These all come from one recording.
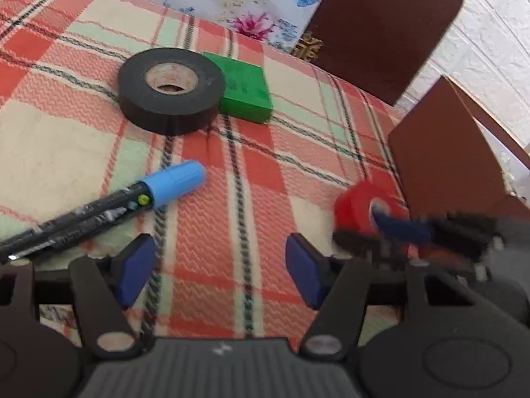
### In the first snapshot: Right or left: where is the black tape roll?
Left.

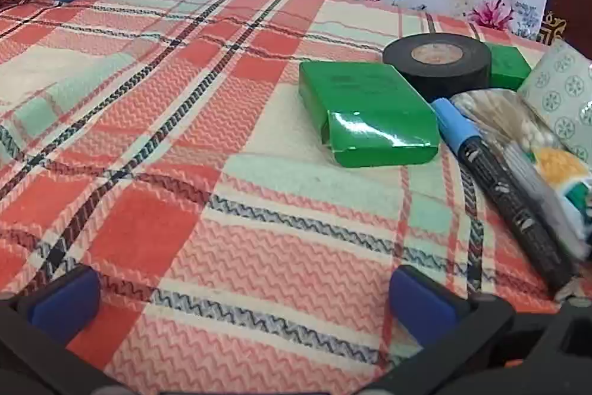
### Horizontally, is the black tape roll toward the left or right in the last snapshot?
Right.

